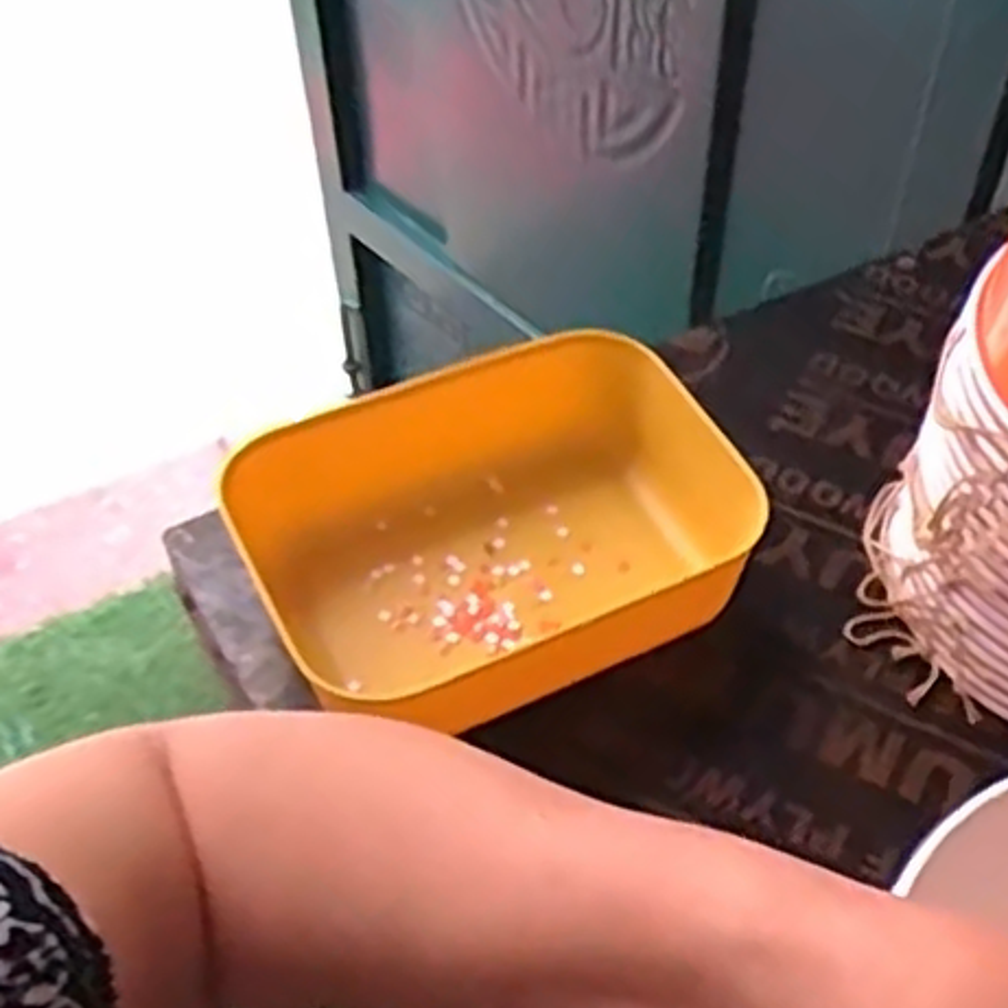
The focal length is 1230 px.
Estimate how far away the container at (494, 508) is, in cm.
51.1
